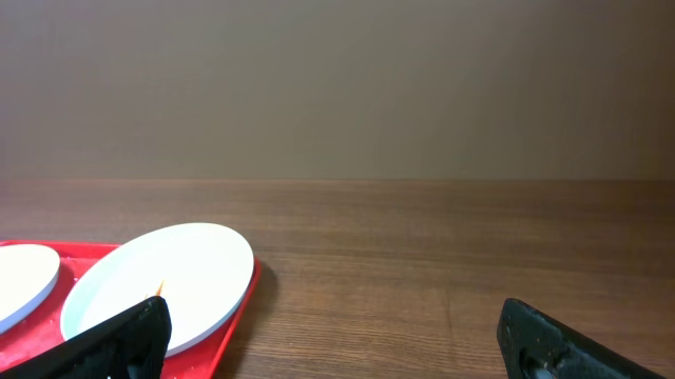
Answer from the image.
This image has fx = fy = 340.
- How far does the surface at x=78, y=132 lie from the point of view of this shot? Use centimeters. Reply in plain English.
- 64.4 cm or so.
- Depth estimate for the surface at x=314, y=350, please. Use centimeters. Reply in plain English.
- Around 29.1 cm.
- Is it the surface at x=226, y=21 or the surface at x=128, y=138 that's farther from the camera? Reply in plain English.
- The surface at x=128, y=138, by depth.
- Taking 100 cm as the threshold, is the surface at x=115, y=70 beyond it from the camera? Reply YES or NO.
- NO
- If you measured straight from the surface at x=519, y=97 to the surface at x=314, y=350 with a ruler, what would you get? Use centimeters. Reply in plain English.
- They're about 49.4 cm apart.
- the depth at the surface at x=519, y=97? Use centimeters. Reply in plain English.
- The surface at x=519, y=97 sits about 54.6 cm away.
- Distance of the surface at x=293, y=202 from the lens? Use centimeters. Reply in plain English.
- Estimated at 53.0 cm.
